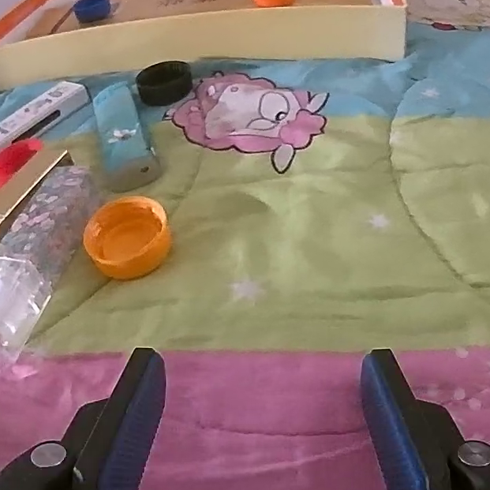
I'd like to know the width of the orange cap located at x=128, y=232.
3.0 cm

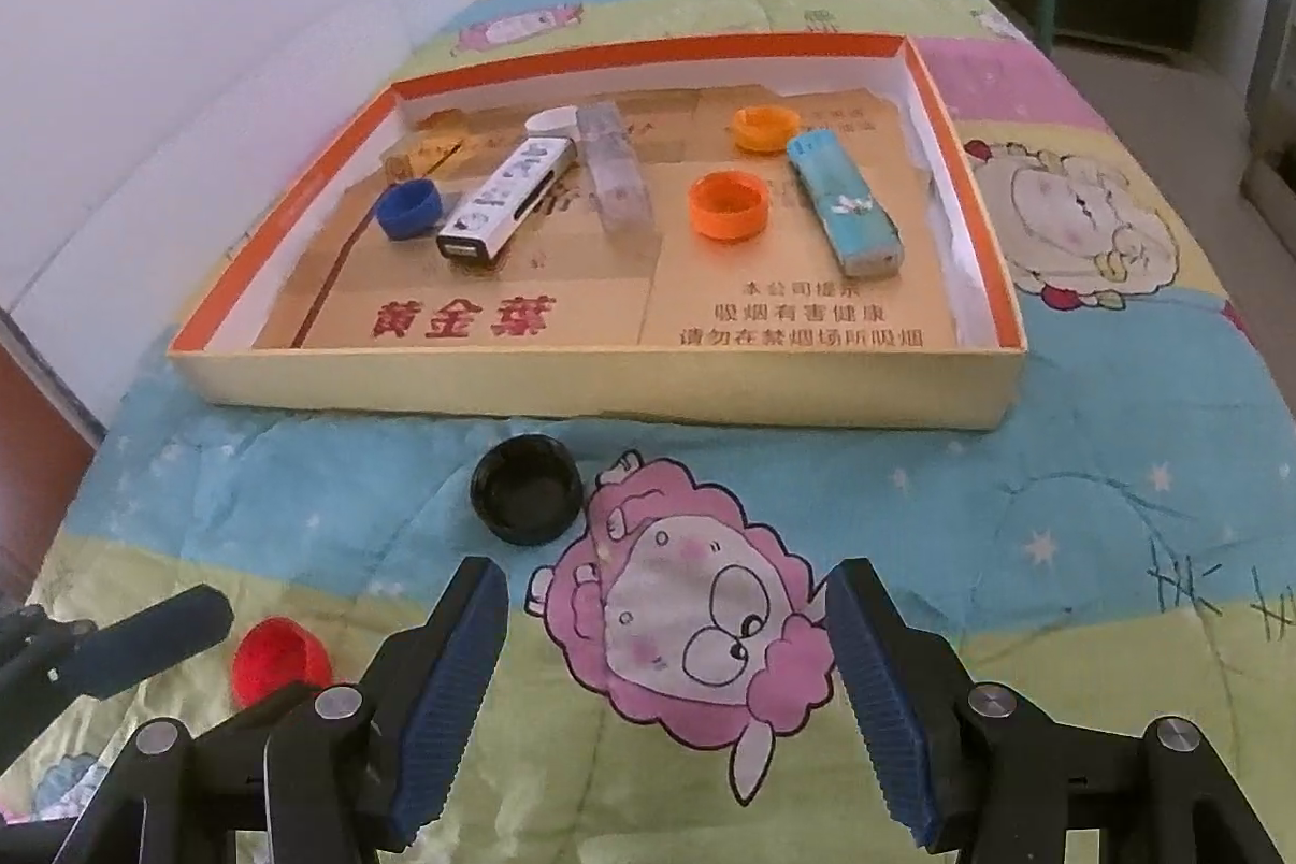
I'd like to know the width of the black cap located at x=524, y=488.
3.0 cm

